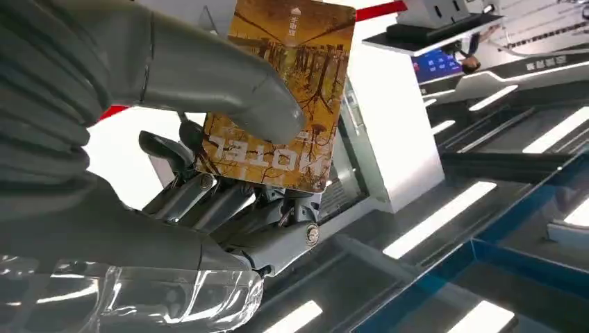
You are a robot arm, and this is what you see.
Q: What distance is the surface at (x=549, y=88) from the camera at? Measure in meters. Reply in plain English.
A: About 5.48 meters from the camera.
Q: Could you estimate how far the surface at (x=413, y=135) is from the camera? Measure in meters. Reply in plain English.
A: I'd say 3.68 meters.
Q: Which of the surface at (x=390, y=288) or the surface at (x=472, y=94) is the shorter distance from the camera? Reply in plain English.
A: The surface at (x=390, y=288) is closer to the camera.
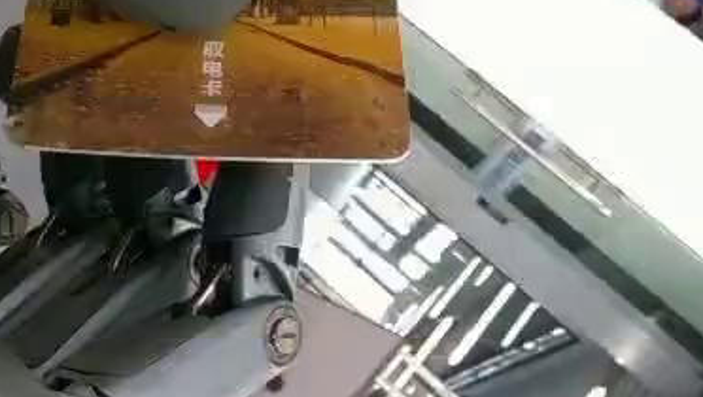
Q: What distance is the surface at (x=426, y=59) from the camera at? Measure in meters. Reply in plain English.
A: About 3.64 meters from the camera.
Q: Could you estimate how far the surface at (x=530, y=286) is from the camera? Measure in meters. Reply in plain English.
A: I'd say 4.37 meters.
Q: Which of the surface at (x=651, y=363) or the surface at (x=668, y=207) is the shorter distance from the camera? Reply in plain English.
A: The surface at (x=668, y=207) is closer to the camera.
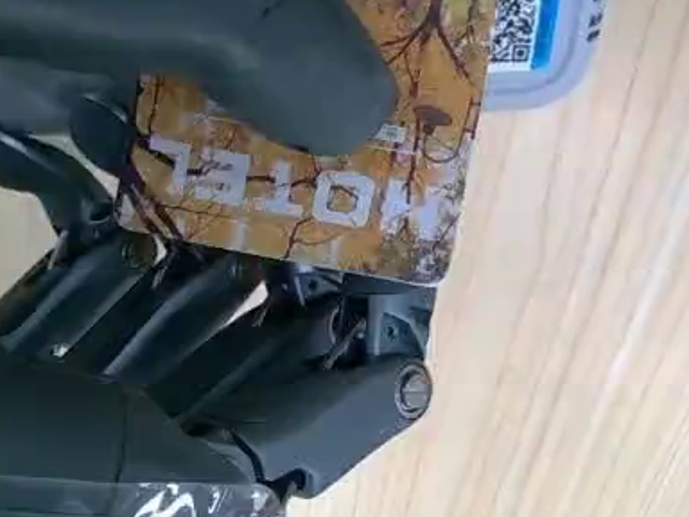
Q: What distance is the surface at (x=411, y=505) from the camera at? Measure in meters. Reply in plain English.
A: About 0.21 meters from the camera.
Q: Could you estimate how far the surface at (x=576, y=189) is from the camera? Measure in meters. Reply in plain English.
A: I'd say 0.15 meters.
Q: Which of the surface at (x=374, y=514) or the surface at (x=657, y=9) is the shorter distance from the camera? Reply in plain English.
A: The surface at (x=657, y=9) is closer to the camera.
